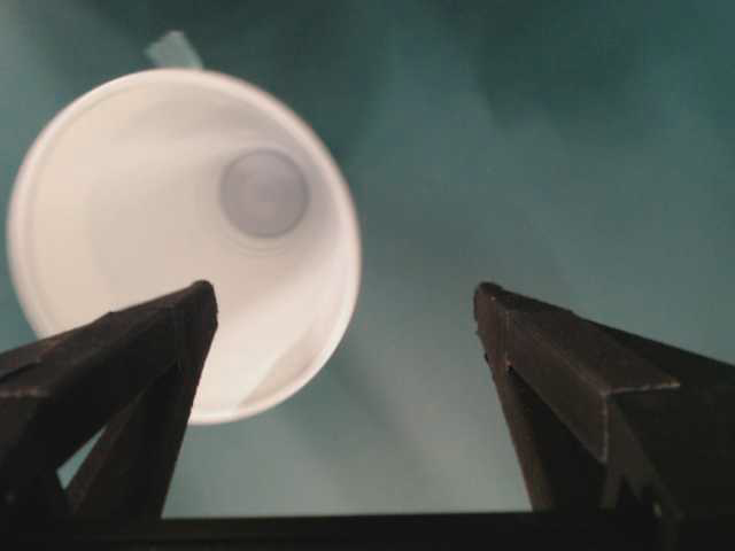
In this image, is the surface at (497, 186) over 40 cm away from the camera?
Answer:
No
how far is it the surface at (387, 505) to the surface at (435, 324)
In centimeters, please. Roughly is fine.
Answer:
7 cm
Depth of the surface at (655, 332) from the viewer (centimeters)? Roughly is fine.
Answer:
24 cm
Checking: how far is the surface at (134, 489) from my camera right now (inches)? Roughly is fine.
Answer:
5 in
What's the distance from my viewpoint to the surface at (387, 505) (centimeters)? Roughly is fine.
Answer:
27 cm
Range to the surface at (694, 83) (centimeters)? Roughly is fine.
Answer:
22 cm
